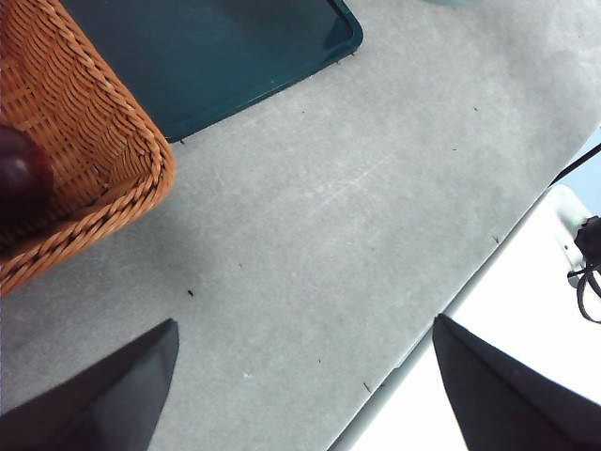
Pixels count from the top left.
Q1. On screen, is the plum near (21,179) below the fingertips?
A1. No.

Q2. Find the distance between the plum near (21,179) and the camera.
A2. 24.2 cm.

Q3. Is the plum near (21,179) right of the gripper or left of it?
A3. Left.

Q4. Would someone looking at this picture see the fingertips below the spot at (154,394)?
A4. No.

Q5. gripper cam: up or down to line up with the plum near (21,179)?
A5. Up.

